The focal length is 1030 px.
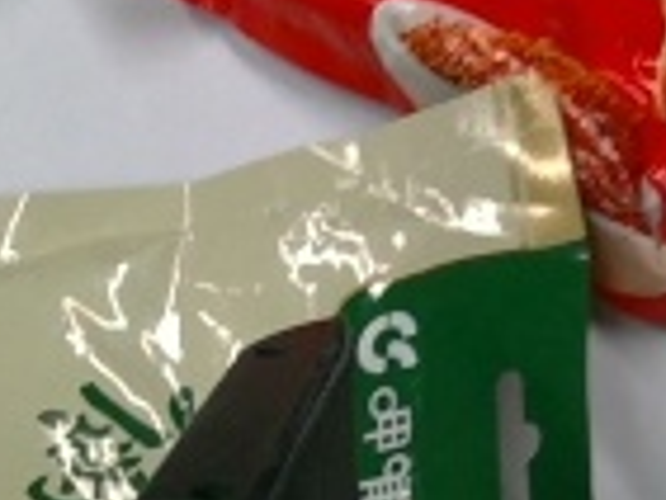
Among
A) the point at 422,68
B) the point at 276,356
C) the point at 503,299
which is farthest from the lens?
the point at 422,68

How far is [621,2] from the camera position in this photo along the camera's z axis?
19.0cm

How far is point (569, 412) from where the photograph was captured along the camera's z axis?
148mm

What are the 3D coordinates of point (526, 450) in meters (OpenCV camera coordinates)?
(0.029, 0.030, 0.149)

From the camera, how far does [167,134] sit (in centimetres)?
21.8

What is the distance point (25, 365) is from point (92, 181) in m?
0.043

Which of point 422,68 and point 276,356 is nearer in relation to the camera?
point 276,356

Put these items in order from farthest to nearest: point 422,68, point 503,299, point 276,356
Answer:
point 422,68, point 503,299, point 276,356

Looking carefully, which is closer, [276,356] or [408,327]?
[276,356]

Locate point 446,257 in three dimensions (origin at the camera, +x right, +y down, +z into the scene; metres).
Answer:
(0.020, 0.001, 0.174)

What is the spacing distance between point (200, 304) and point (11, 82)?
0.069 metres

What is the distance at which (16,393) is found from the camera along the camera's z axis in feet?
0.618

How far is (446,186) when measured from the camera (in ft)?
0.589

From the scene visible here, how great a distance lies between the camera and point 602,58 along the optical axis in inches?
7.08

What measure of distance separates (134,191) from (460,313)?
78mm

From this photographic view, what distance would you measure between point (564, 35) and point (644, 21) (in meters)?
0.017

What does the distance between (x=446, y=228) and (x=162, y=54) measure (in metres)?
0.082

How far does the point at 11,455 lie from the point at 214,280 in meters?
0.047

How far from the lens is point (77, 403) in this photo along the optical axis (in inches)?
7.38

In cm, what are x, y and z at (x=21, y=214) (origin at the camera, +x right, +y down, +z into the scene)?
(-6.0, -0.6, 21.8)

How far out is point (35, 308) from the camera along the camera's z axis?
0.203 meters

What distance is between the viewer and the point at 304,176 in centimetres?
20.0
